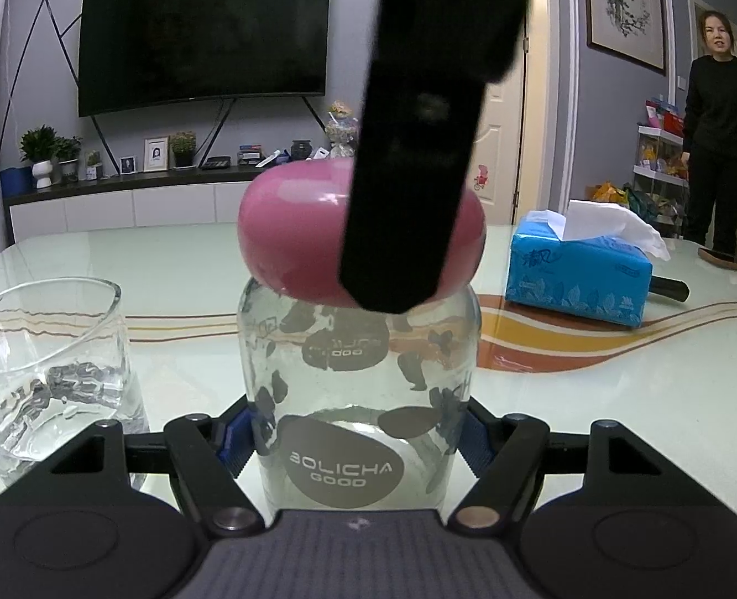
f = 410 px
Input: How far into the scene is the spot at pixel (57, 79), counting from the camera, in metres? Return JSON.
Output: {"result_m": 1.591}
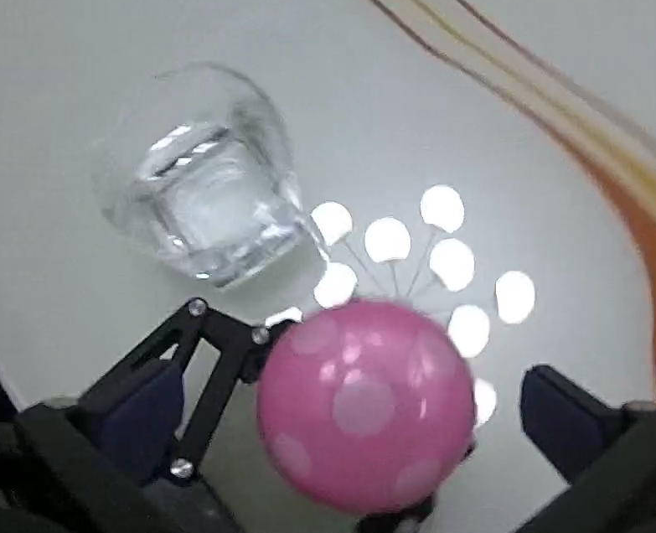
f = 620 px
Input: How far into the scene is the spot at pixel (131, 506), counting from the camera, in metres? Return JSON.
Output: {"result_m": 0.067}
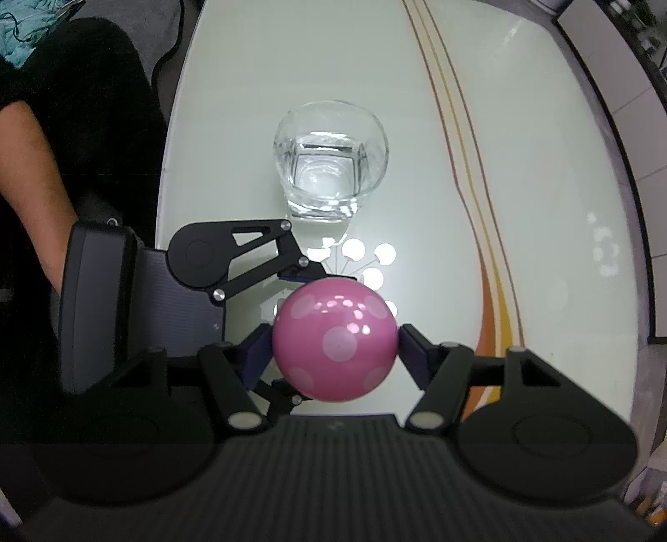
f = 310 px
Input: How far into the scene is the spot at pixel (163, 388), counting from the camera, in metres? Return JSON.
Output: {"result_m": 0.065}
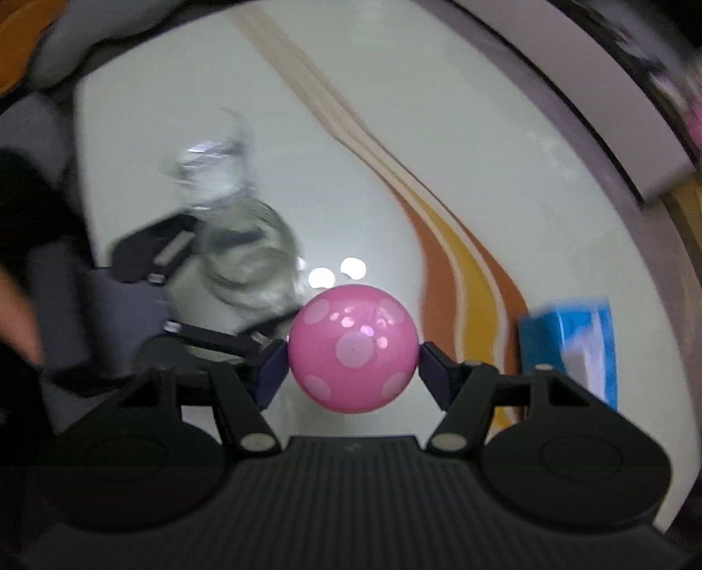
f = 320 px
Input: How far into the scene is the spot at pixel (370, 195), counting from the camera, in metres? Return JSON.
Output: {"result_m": 0.347}
